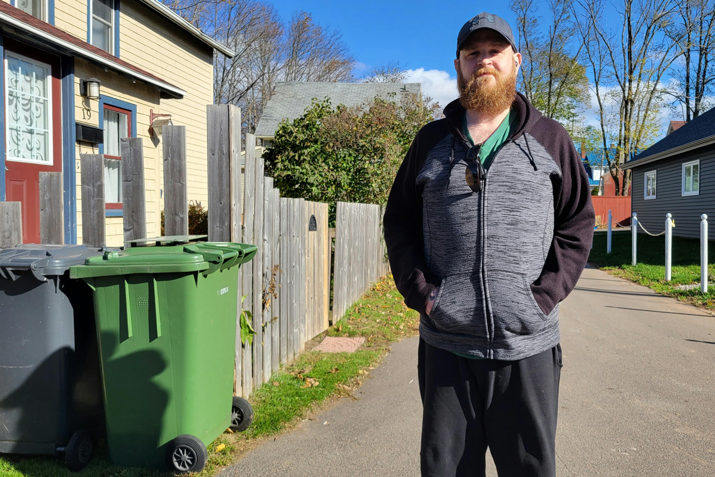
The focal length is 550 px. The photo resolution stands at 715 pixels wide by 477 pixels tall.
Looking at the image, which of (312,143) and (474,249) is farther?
(312,143)

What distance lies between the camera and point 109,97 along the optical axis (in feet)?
31.4

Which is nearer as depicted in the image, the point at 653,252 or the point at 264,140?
the point at 653,252

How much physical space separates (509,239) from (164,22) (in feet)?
40.7

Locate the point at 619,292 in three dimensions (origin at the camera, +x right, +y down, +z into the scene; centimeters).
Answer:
(476, 98, 1004)

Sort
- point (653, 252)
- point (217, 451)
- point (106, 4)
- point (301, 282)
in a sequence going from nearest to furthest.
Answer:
1. point (217, 451)
2. point (301, 282)
3. point (106, 4)
4. point (653, 252)

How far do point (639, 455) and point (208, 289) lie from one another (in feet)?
9.52

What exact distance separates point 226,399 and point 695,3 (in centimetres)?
3900

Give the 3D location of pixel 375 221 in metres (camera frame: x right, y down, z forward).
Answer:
(0.32, -0.31, 9.87)

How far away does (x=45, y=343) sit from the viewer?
3076 mm

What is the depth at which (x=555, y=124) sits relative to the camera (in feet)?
7.68

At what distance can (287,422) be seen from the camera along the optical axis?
158 inches

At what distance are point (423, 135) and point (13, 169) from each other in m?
6.94

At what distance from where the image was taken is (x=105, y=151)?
384 inches

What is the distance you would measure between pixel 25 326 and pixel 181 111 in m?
10.6

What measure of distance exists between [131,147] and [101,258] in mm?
968

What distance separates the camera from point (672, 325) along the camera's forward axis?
729 cm

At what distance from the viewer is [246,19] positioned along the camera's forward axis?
1286 inches

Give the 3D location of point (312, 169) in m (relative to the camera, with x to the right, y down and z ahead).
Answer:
(-0.83, -1.28, 10.28)

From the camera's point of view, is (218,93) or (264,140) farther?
(218,93)

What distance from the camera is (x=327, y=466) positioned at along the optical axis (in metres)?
3.43

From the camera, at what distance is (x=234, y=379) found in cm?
411

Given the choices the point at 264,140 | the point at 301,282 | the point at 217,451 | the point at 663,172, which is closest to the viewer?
the point at 217,451
